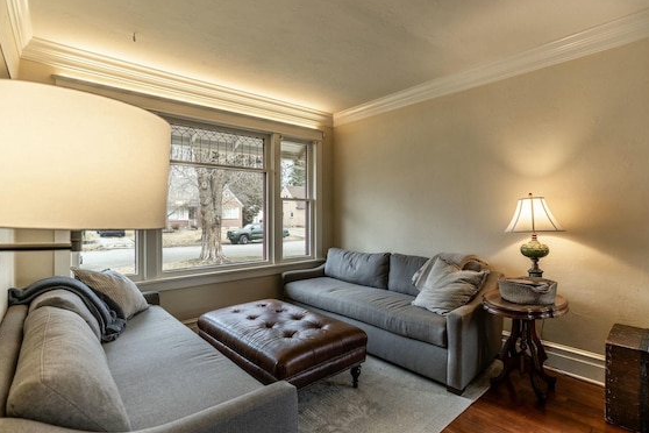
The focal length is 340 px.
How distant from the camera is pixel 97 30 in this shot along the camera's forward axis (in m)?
2.42

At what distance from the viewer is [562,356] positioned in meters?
2.59

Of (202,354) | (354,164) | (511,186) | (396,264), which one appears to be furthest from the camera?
(354,164)

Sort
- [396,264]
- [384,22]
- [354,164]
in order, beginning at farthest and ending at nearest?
1. [354,164]
2. [396,264]
3. [384,22]

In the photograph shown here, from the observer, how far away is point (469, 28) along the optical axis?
2341 millimetres

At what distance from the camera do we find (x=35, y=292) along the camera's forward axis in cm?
199

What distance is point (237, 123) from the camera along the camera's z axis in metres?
3.66

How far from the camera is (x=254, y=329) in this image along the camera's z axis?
2.31 meters

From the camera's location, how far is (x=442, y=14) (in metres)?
2.17

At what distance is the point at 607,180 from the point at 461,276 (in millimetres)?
1235

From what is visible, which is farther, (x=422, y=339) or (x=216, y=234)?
(x=216, y=234)

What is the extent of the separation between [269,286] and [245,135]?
1.77m

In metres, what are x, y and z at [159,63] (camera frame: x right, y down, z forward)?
(-1.43, -1.33, 2.95)

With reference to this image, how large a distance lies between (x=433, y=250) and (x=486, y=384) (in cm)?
133

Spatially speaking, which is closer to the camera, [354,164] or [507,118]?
[507,118]

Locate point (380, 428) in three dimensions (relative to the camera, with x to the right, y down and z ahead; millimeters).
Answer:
(329, 1233, 1946)

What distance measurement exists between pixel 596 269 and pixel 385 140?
2.33 metres

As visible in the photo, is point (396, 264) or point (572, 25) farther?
point (396, 264)

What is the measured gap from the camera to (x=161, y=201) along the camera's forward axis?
0.77 m

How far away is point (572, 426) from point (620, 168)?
68.7 inches

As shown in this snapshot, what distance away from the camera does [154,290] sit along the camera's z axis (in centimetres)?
320

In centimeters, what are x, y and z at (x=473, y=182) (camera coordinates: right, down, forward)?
(141, -32, 312)

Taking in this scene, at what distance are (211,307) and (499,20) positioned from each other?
353 centimetres
